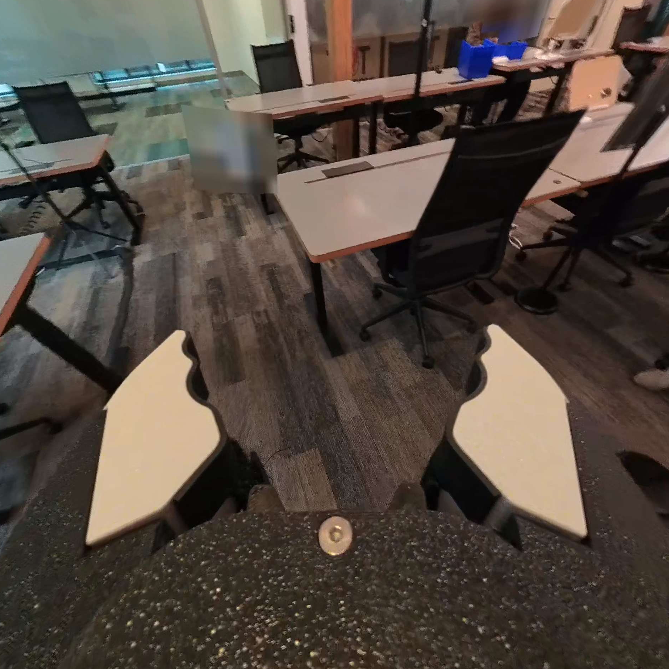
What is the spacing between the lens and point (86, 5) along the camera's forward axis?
114.87 inches

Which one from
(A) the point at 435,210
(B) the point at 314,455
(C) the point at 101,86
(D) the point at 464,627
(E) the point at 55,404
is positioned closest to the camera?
(D) the point at 464,627

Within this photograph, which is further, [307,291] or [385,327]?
[307,291]

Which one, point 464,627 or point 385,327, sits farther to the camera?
point 385,327

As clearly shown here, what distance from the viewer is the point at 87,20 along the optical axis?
117.15 inches

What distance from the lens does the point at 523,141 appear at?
0.828 meters

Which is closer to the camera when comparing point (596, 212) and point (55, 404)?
point (596, 212)

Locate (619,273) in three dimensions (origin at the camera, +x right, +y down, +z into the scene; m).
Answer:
(1.939, -0.412, 1.932)

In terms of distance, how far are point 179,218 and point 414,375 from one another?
2.758 m

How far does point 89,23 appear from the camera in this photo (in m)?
2.994

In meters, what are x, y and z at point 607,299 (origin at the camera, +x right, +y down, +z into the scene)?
(1.723, -0.223, 1.790)

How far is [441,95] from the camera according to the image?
8.450ft

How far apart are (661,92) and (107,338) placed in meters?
2.923

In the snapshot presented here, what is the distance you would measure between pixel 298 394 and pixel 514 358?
4.798 feet

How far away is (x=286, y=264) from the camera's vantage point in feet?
7.408

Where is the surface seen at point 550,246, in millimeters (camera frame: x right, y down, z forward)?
(1646, -665, 2162)

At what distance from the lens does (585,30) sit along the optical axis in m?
2.800

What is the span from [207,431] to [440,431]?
4.678 ft

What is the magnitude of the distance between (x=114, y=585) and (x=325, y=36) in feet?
17.514

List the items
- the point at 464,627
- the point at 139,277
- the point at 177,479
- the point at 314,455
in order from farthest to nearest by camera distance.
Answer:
the point at 139,277 > the point at 314,455 > the point at 177,479 > the point at 464,627

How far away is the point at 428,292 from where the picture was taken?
1.299m

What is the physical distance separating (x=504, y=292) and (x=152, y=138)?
18.769 ft

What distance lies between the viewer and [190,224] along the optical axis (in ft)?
9.105
